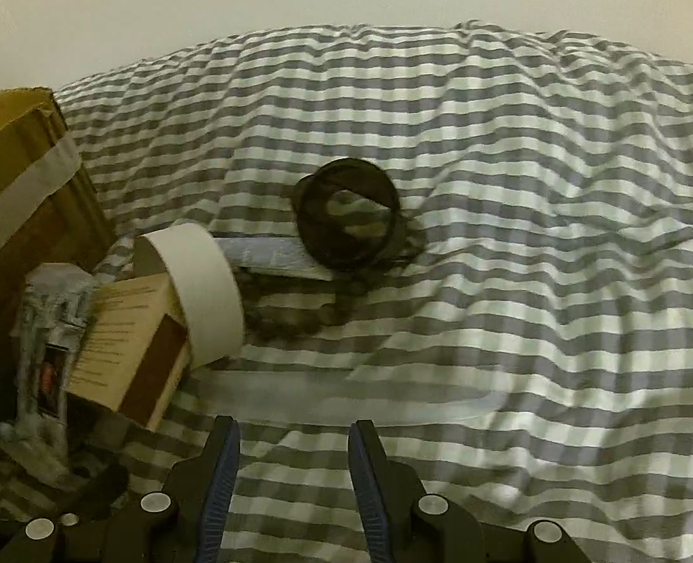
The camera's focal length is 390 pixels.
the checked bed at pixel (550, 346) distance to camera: 17 centimeters.
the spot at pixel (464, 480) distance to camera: 15 centimeters.
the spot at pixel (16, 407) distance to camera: 16 centimeters.
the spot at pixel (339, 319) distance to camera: 22 centimeters.
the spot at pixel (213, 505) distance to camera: 8 centimeters.
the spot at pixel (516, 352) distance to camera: 17 centimeters.
